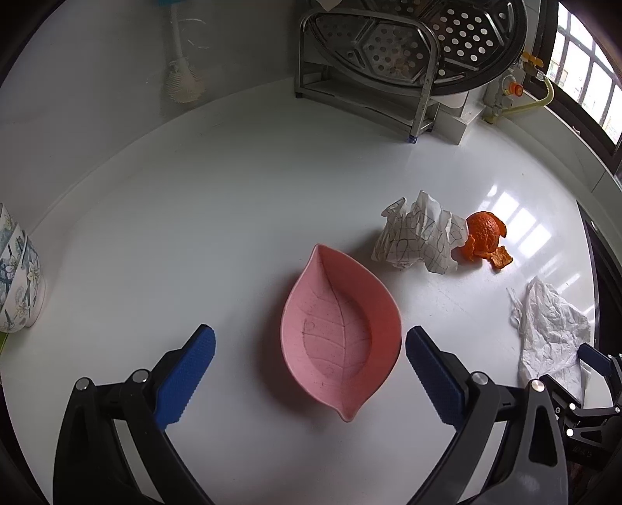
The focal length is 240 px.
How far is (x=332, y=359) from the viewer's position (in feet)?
0.414

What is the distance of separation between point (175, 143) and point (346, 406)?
1.078ft

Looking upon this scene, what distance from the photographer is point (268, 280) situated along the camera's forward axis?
0.155 metres

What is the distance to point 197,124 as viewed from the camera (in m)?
0.253

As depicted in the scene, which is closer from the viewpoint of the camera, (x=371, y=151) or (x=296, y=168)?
(x=296, y=168)

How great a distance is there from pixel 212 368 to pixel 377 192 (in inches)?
7.52

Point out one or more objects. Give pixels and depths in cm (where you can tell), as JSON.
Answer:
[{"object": "flat crumpled white tissue", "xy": [548, 333]}, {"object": "crumpled lined paper ball", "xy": [420, 239], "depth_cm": 12.5}, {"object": "white brush", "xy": [180, 78], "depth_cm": 18.6}, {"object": "pink leaf-shaped dish", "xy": [342, 330], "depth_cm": 13.5}, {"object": "metal rack", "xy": [369, 74], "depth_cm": 23.9}]

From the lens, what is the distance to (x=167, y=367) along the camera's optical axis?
0.231ft

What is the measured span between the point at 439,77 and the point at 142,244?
359mm

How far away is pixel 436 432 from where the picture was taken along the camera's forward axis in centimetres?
10.1

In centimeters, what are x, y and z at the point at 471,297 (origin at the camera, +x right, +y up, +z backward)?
(12.3, -2.8, -15.1)

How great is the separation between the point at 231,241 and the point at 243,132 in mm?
176

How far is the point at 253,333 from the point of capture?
13.5 cm

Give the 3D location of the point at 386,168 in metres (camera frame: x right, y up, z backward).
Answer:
(0.079, 0.096, -0.227)

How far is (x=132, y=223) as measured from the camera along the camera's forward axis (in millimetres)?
180

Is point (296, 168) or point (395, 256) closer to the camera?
point (395, 256)

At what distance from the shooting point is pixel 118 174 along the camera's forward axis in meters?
0.205

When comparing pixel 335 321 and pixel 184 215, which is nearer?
pixel 335 321
